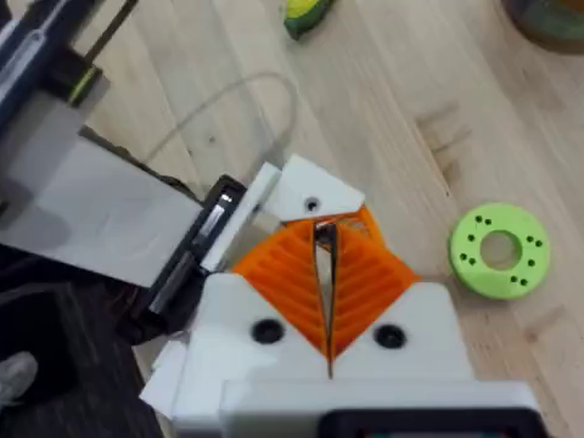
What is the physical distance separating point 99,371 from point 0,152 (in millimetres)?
1297

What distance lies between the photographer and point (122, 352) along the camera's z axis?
4.307 ft

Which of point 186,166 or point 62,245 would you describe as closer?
point 62,245

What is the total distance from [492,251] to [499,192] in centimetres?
5.8

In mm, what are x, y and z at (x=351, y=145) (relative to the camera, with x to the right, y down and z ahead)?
(61, -75, 451)

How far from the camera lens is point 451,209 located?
1.405ft

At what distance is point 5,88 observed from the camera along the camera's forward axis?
166 mm

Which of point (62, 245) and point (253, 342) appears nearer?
point (253, 342)

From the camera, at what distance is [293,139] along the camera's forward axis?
0.461 m

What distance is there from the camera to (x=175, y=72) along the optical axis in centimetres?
49.2

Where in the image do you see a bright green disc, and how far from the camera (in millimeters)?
(499, 248), 414 millimeters

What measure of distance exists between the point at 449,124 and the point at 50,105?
363mm

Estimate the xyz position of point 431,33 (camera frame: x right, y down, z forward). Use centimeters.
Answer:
(14.5, -19.3, 45.1)

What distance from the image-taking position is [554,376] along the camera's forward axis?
39.7cm

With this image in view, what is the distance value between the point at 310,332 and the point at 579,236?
38.3cm

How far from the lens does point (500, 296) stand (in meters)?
0.395

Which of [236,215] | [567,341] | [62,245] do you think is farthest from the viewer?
[567,341]

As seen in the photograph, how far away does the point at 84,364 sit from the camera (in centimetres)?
132.0
